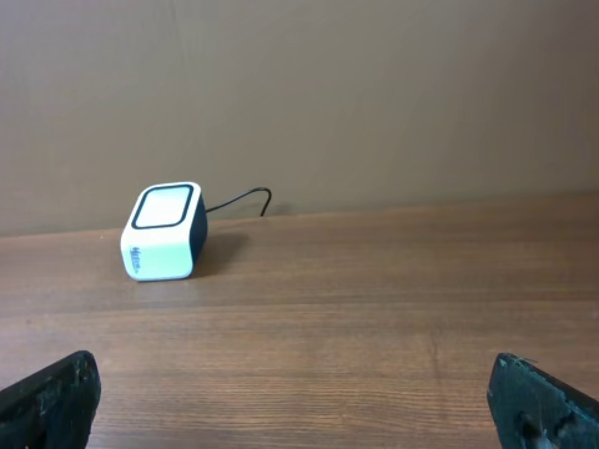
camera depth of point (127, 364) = 37.5 cm.
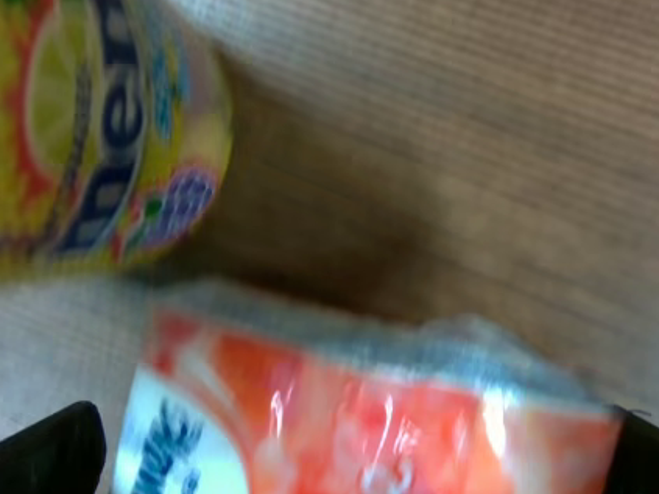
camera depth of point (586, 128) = 9.6 cm.
